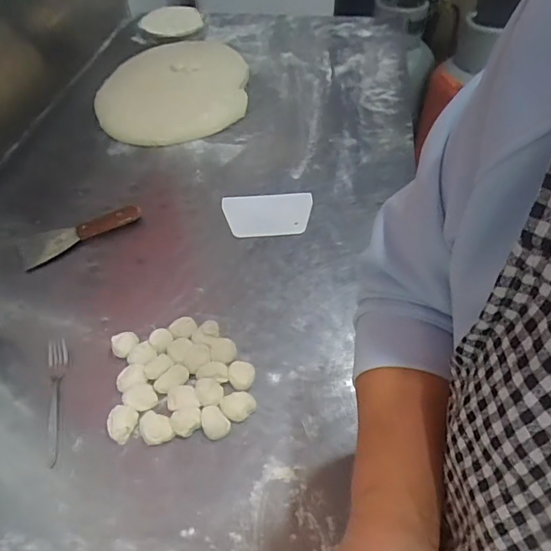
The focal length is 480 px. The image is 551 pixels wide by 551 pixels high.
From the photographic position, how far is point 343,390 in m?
0.57

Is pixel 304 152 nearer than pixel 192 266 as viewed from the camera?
No

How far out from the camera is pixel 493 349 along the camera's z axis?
237 millimetres

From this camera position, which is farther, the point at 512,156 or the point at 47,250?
the point at 47,250

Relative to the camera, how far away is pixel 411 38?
1795 mm

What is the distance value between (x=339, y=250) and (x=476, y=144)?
19.43 inches

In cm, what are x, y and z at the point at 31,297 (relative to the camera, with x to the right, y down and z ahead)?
(-34.7, 3.2, 67.9)

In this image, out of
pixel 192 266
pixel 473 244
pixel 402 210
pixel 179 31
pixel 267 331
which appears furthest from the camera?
pixel 179 31

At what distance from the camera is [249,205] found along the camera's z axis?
32.64 inches

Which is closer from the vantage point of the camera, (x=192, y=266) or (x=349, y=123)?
(x=192, y=266)

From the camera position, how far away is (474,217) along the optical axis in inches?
9.79

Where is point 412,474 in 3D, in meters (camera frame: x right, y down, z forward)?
(0.081, 0.117, 0.281)

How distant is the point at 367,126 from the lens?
3.300 feet

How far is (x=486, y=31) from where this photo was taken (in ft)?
6.36

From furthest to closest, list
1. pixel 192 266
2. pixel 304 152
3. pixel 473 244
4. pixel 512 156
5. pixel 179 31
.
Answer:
pixel 179 31 → pixel 304 152 → pixel 192 266 → pixel 473 244 → pixel 512 156

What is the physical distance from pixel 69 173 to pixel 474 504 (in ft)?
2.86

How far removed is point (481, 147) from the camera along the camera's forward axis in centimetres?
23.9

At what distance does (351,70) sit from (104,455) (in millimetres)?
1030

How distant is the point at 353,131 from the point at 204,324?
1.906ft

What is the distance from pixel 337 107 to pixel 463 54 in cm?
109.1

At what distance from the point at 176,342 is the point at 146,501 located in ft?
0.61

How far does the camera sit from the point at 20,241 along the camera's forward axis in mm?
760

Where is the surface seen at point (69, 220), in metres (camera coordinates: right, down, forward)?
(-0.358, -0.095, 0.828)
